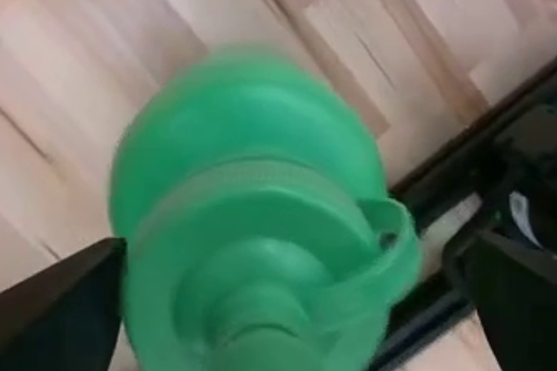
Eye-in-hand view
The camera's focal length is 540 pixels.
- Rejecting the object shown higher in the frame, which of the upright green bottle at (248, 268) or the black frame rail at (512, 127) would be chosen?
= the upright green bottle
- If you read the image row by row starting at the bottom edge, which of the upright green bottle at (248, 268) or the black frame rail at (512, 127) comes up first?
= the upright green bottle
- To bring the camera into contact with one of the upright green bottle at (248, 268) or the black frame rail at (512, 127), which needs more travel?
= the black frame rail
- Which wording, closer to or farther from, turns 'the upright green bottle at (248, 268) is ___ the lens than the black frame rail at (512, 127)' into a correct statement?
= closer to
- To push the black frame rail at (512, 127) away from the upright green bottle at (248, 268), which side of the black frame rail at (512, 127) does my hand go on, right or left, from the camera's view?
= left
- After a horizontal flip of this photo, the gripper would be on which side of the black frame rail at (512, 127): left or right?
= right
